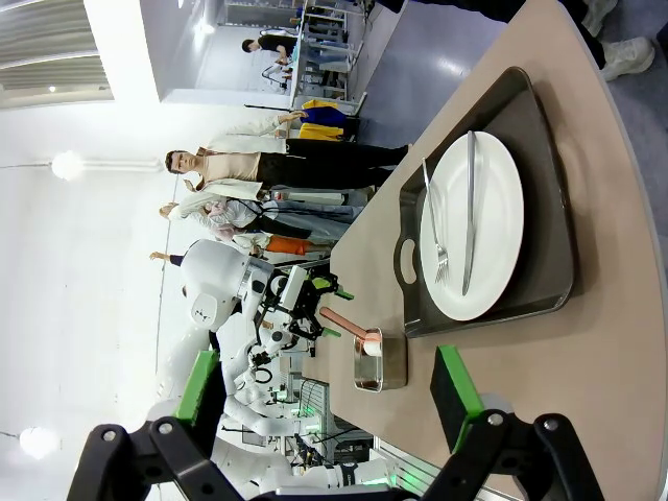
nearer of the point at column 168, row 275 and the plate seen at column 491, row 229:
the plate seen at column 491, row 229
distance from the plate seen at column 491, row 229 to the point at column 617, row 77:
112.5 cm
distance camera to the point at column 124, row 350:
490.1 cm
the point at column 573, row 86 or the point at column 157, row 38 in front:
the point at column 573, row 86
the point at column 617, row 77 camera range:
96.0 cm
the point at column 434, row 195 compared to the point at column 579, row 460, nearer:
the point at column 579, row 460
